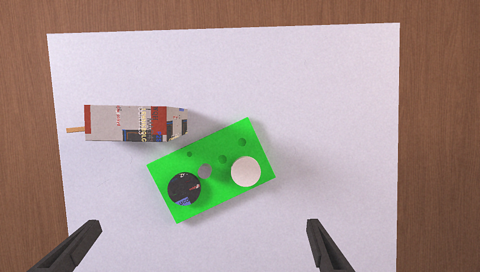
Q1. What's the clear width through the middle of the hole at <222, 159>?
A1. Approximately 1.3 cm.

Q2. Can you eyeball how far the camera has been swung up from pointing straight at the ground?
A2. Approximately 5 degrees.

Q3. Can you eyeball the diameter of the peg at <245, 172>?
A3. Approximately 4.4 cm.

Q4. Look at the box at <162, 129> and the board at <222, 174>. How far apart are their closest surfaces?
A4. Approximately 1.6 cm.

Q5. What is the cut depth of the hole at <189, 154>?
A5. Approximately 0.3 cm.

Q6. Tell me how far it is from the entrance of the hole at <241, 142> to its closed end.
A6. Approximately 0.3 cm.

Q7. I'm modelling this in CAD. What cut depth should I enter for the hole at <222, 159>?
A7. Approximately 0.4 cm.

